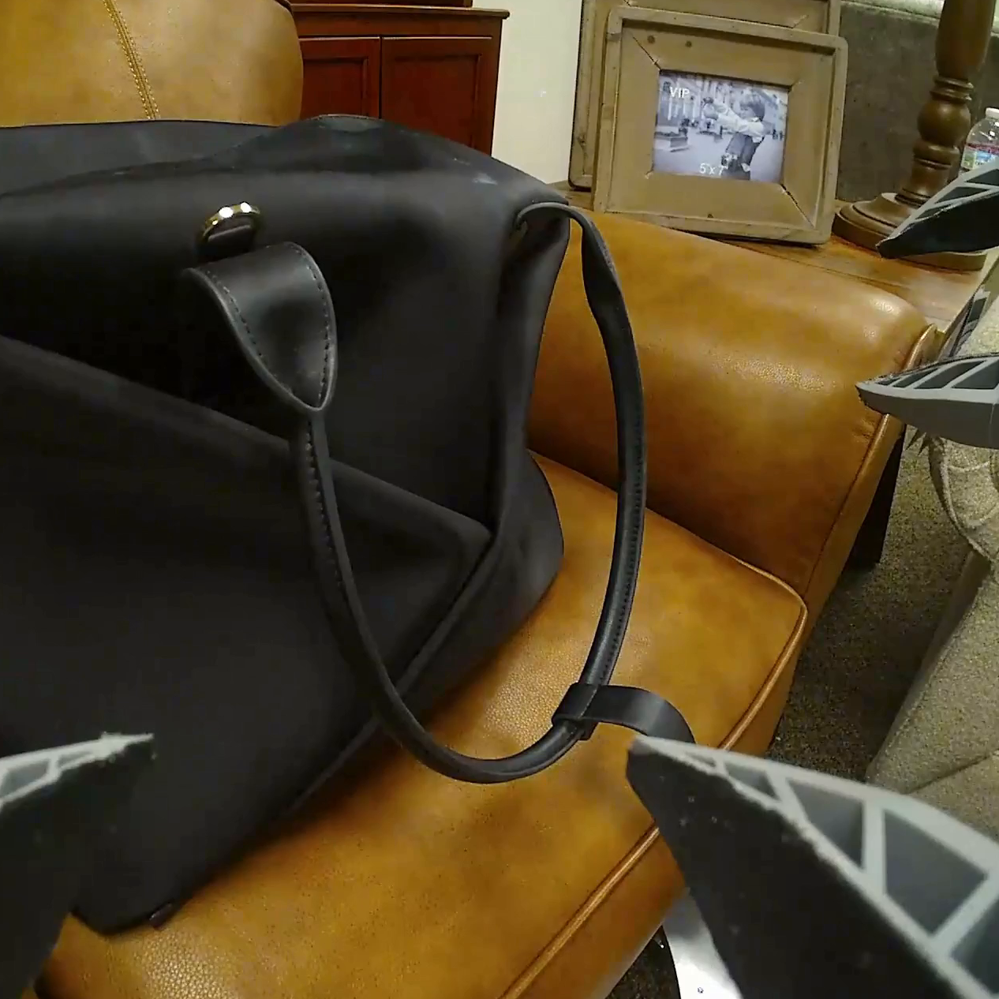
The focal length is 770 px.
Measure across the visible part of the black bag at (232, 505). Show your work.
True size ~ 30.1 cm
Endpoints: (106, 124), (323, 780)
Size in the image = sqrt((323 - 106)**2 + (780 - 124)**2) = 691 px
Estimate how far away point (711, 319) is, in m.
0.576
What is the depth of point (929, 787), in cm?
80.9
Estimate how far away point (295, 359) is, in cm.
21.8
